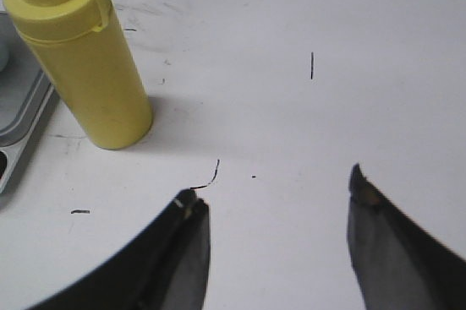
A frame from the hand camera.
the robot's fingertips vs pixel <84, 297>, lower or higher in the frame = Higher
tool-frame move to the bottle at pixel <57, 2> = Left 13.3 cm, up 3.9 cm, forward 16.2 cm
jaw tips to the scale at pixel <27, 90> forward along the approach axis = 25.6 cm
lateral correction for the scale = Left 22.0 cm
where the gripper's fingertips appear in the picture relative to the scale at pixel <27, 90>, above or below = Below
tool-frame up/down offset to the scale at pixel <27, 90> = Down 5.1 cm
